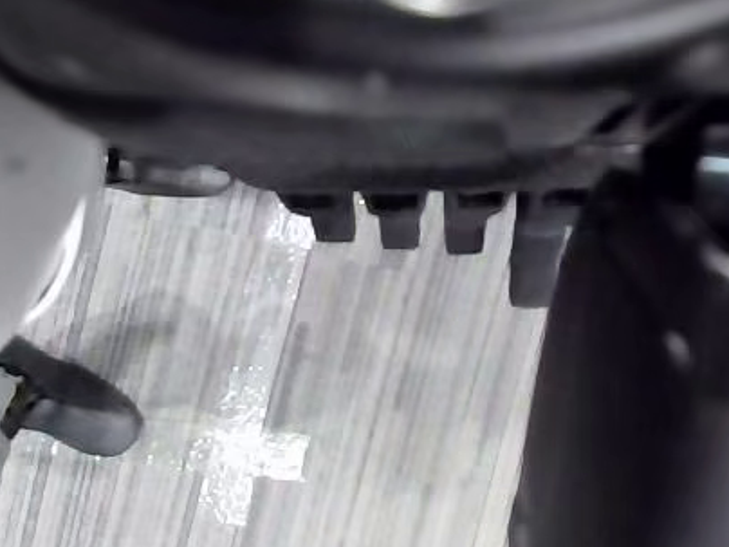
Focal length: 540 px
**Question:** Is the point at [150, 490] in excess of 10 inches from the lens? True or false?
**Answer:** true

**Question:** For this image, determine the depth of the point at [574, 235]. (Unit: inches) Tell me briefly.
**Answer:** The depth of the point at [574, 235] is 2.4 inches.

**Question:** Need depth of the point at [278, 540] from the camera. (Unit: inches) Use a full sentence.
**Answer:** From the lens, the point at [278, 540] is about 27.7 inches away.

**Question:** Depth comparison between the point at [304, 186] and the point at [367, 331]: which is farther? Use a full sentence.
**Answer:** Ranking the point at [304, 186] and the point at [367, 331] by depth, the farther comes out as the point at [367, 331].

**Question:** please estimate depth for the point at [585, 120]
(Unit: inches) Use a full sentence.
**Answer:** Judging by eye, the point at [585, 120] is 2.0 inches from the camera.

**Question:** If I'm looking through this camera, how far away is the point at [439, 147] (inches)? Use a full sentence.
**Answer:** The point at [439, 147] has a depth from the camera of 2.4 inches.

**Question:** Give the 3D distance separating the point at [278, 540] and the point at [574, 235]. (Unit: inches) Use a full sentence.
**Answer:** The estimated distance from the point at [574, 235] to the point at [278, 540] is 29.1 inches.

